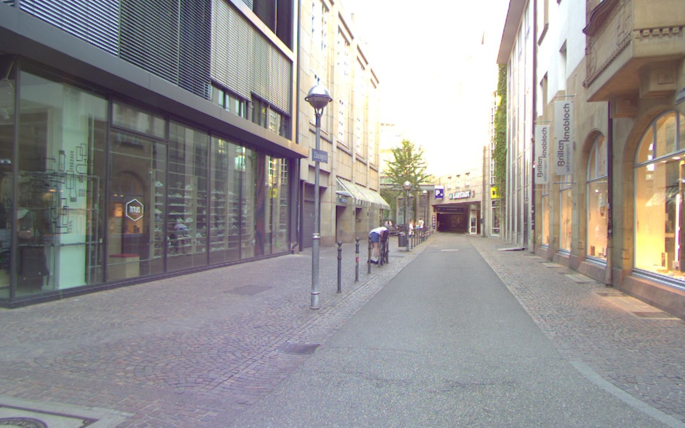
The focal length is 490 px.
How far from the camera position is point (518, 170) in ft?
85.8

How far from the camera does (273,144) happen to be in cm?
1732

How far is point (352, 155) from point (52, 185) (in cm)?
2492

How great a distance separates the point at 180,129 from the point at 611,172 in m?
10.3

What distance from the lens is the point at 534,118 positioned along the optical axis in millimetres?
21748

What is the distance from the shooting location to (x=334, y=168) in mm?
28070

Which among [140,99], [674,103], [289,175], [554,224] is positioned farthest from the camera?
[289,175]

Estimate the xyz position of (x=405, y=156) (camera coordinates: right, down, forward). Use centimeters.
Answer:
(556, -494, 4360)

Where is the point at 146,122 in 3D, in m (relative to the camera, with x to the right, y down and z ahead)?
(-4.59, -2.05, 11.14)

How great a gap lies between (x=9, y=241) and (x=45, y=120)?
2.25 metres

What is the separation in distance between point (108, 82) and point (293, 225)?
38.4 ft

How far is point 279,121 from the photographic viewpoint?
19.0 meters

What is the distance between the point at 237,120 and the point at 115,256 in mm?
5143

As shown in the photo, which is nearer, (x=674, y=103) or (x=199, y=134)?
(x=674, y=103)

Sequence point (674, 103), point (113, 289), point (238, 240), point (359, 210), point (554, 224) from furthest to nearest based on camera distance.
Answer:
point (359, 210)
point (554, 224)
point (238, 240)
point (113, 289)
point (674, 103)

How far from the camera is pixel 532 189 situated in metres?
22.2

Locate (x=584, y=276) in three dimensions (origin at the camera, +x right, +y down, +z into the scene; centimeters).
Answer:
(603, 149, 1253)

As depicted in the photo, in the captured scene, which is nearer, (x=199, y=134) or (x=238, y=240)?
(x=199, y=134)

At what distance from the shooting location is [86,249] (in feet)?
33.2

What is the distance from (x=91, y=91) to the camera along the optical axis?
9.53m

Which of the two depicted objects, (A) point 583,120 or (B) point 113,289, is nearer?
(B) point 113,289

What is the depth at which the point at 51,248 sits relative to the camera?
866 centimetres

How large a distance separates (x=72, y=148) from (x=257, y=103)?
26.8 ft
